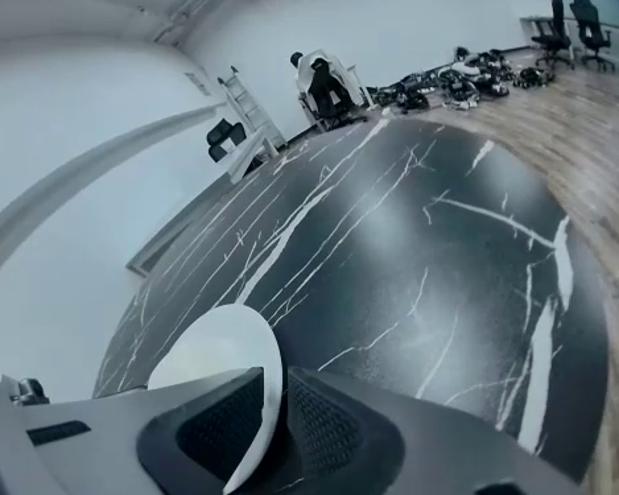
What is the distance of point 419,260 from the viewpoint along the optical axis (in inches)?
4.83

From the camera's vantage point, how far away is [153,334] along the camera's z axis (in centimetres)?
22.5

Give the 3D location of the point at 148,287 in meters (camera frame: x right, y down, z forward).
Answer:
(-0.415, 0.097, 0.406)

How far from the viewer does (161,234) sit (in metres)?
0.825

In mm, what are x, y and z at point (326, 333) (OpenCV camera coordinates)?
(12, 53, 118)

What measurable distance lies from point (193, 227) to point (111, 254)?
0.951 meters

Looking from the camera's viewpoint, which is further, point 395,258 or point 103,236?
point 103,236

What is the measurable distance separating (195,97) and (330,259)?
354.5 cm

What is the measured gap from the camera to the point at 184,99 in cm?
203.1

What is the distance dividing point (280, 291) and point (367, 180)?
149mm

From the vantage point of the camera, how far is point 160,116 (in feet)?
5.088

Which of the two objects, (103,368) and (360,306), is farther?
(103,368)

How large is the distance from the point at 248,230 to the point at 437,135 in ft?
0.896

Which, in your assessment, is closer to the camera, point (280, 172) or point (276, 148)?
point (280, 172)

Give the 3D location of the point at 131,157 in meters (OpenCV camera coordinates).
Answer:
(-1.439, -0.808, 1.204)

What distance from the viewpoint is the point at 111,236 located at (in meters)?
0.900

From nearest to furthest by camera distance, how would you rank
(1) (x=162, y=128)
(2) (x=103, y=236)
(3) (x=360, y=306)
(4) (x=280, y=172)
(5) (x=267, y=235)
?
(3) (x=360, y=306) < (5) (x=267, y=235) < (4) (x=280, y=172) < (2) (x=103, y=236) < (1) (x=162, y=128)

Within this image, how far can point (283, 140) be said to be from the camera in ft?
12.536

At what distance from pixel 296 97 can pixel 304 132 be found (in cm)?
70.3

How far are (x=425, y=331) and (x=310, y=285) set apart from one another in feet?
0.280

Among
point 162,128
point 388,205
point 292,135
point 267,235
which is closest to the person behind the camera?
point 388,205

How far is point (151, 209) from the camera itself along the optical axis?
1.266 metres

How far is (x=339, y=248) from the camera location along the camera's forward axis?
165 millimetres
